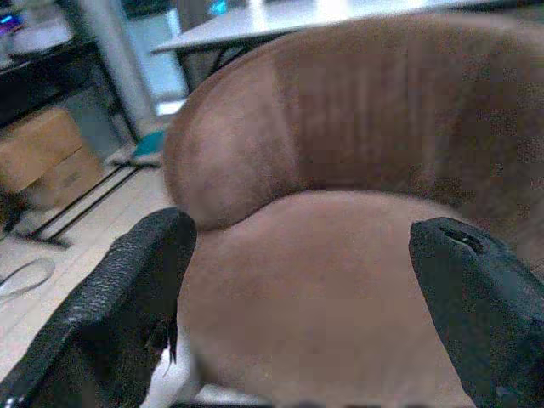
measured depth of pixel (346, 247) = 65.7 centimetres
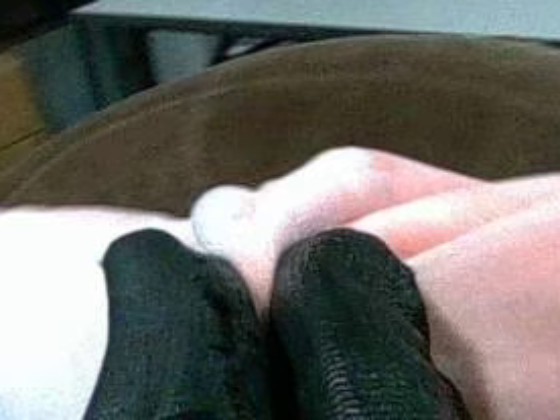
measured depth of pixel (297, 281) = 8.6 centimetres
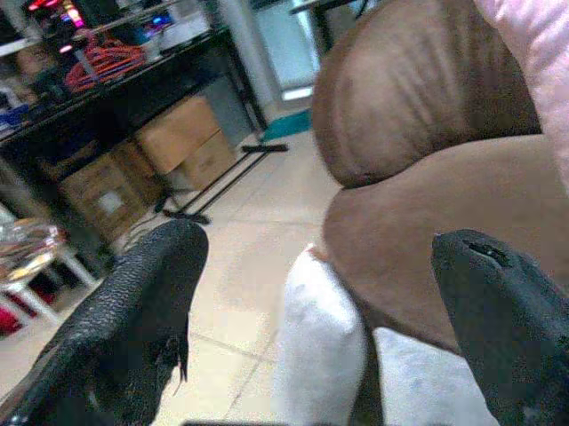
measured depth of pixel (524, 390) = 6.6 centimetres
